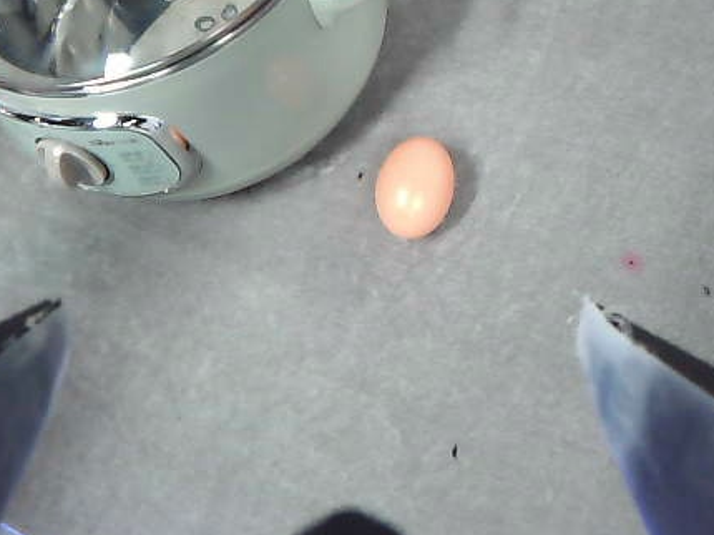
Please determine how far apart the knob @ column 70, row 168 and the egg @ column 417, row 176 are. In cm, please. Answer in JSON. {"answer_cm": 18.4}
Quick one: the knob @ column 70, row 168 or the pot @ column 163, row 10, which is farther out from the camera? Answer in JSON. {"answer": "pot"}
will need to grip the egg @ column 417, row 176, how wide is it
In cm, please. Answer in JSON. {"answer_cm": 4.2}
